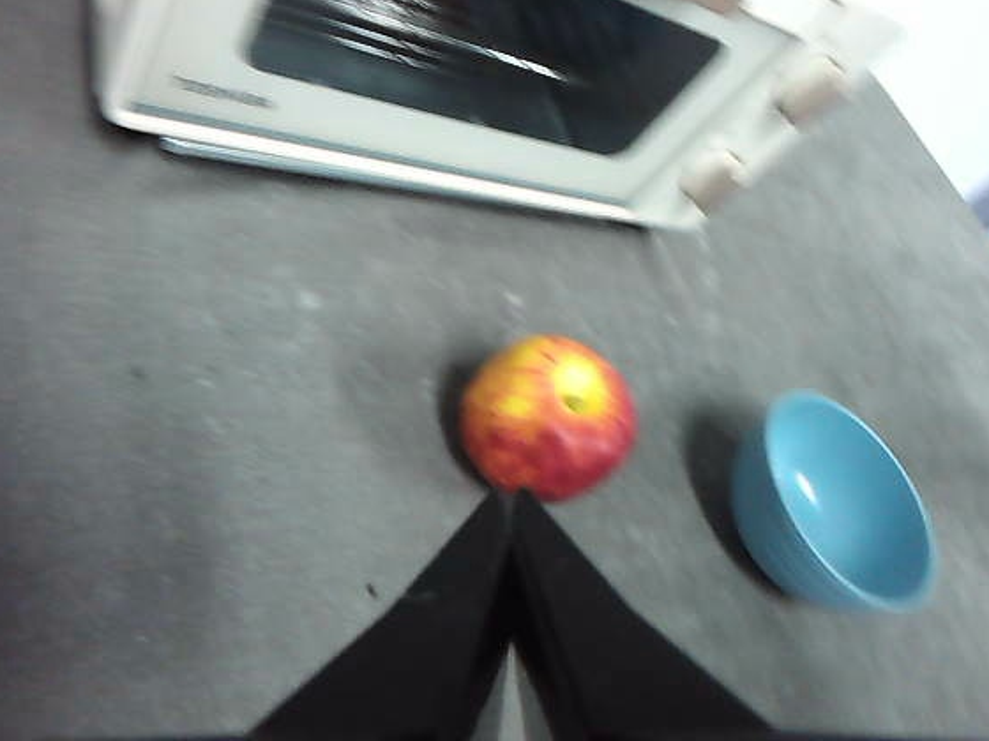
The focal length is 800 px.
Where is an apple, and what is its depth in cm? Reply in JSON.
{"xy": [546, 415], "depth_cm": 33.0}
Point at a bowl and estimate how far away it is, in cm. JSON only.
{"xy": [829, 512], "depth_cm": 47.5}
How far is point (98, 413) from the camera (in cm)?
29.4
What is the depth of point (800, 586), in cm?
40.2
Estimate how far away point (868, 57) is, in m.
0.441
